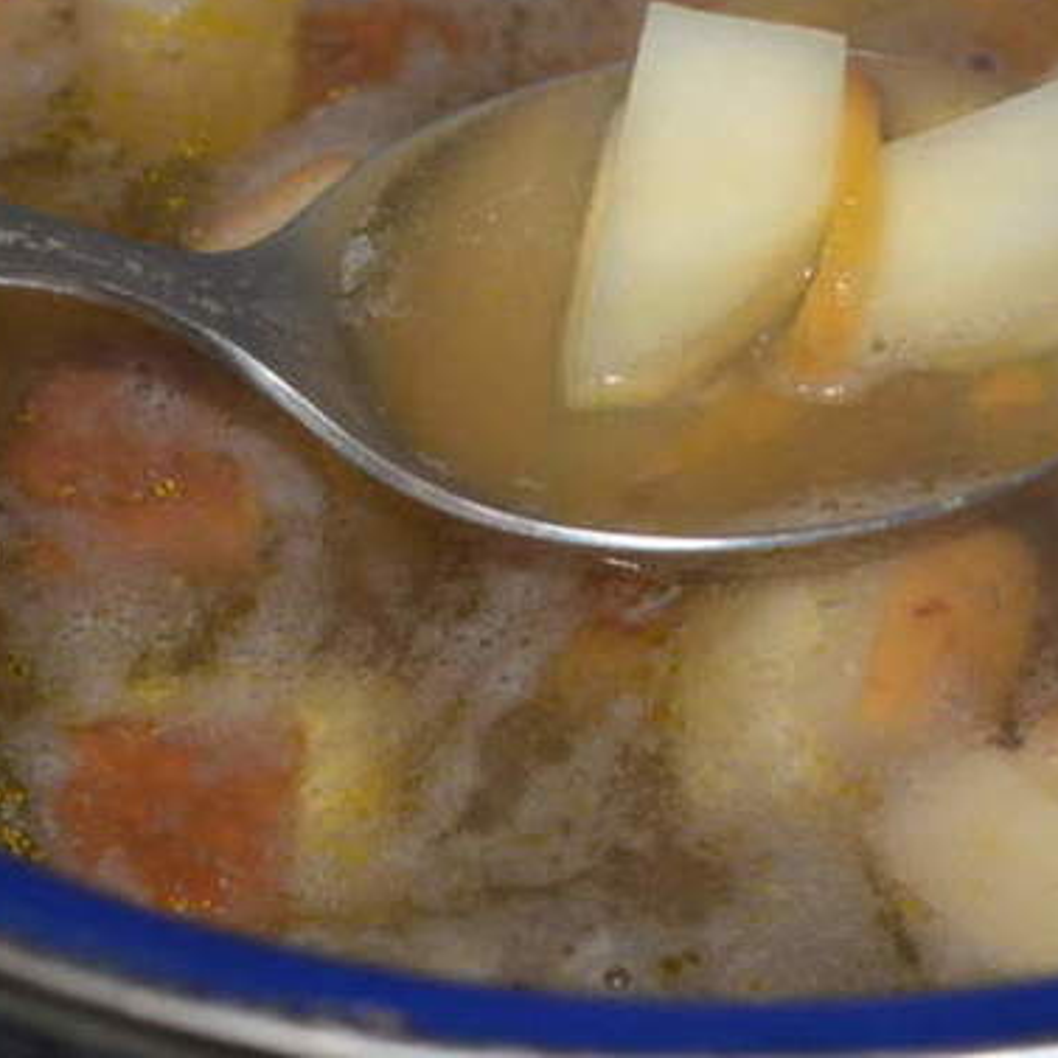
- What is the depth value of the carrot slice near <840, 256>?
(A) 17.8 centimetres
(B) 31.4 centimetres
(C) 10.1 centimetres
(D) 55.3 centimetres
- (B) 31.4 centimetres
